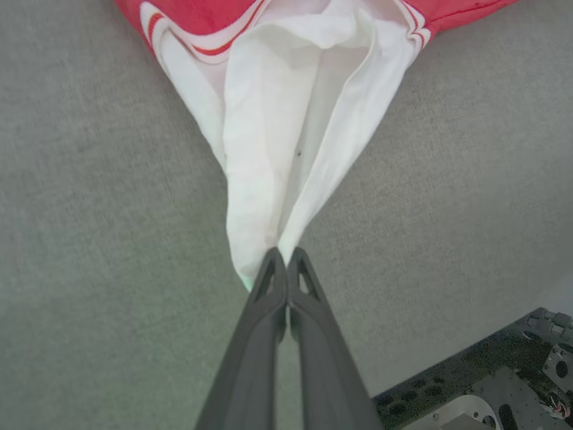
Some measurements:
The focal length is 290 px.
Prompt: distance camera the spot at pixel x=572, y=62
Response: About 20.0 centimeters.

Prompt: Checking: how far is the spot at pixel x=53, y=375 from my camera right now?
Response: About 14.8 centimeters.

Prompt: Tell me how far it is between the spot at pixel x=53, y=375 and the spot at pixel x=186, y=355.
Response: About 6.6 centimeters.

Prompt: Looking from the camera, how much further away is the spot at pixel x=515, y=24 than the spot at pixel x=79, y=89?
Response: About 3.6 centimeters.

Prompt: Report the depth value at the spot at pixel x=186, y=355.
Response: About 15.8 centimeters.

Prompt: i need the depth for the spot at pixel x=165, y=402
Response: About 15.6 centimeters.

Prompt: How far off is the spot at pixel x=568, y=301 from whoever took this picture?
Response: About 18.8 centimeters.

